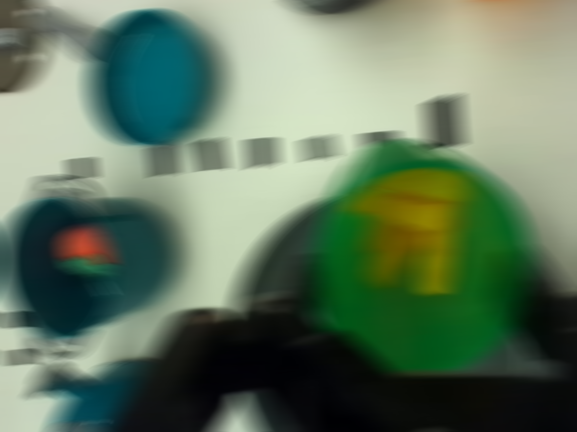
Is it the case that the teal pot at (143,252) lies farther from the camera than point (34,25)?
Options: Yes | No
No
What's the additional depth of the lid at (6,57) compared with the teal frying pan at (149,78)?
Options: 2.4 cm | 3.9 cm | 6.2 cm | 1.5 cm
6.2 cm
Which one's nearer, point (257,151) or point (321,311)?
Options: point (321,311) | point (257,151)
point (321,311)
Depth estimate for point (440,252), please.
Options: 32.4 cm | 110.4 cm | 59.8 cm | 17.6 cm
17.6 cm
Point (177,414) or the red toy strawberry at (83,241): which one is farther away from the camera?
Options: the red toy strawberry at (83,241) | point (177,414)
the red toy strawberry at (83,241)
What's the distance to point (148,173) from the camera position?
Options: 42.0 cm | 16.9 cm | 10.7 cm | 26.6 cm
42.0 cm
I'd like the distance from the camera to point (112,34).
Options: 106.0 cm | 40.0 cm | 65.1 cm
40.0 cm
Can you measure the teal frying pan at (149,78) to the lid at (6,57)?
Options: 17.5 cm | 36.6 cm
17.5 cm
